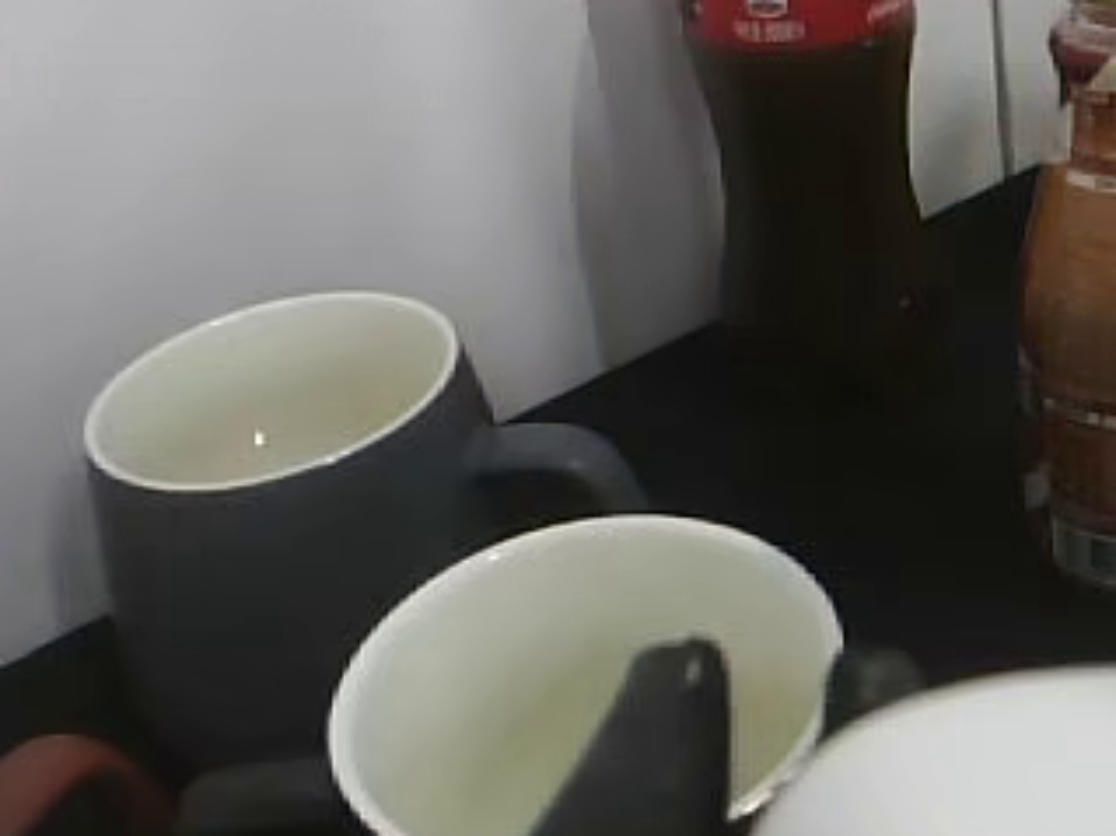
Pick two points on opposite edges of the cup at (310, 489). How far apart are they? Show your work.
Real size ≈ 8.8 cm
Opposite edges: (119, 634), (471, 369)
Apparent size = √((471 − 119)² + (634 − 369)²) = 441 px
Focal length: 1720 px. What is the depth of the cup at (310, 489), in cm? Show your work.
Depth = focal length × real size ÷ apparent size = 1720 × 8.8 ÷ 441 = 34.3 cm
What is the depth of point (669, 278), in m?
0.514
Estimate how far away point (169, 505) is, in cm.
32.9
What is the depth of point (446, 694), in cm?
28.2
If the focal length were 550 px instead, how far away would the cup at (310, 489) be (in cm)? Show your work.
Depth = focal length × real size ÷ apparent size = 550 × 8.8 ÷ 441 = 11.0 cm
